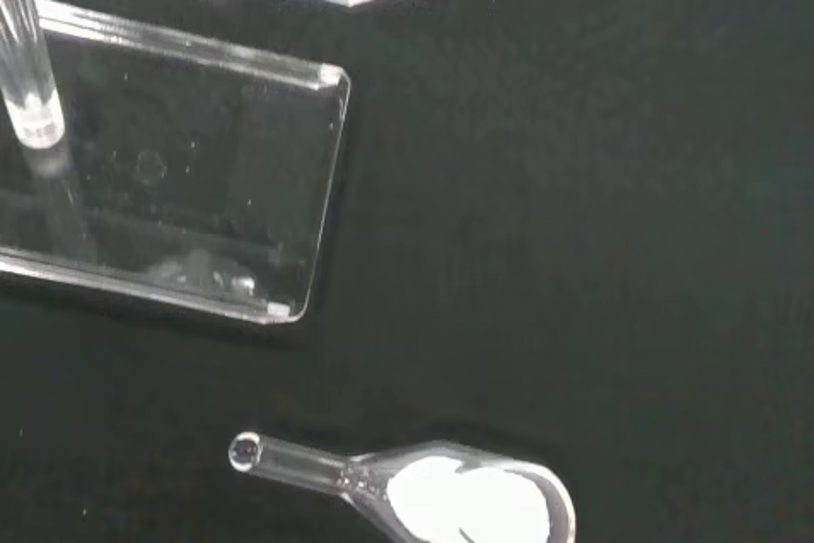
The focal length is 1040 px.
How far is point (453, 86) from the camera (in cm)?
38.4
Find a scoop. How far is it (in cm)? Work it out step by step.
Position in the image: (470, 507)
Edge pixels: (228, 450), (576, 537)
Size in pixels = sqrt((576 - 228)**2 + (537 - 450)**2) = 359 px
Physical size ~ 10.9 cm
Depth = focal length * physical size / size in pixels = 1040 * 10.9 / 359 = 31.6 cm
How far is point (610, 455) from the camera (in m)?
0.341
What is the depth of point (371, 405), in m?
0.336
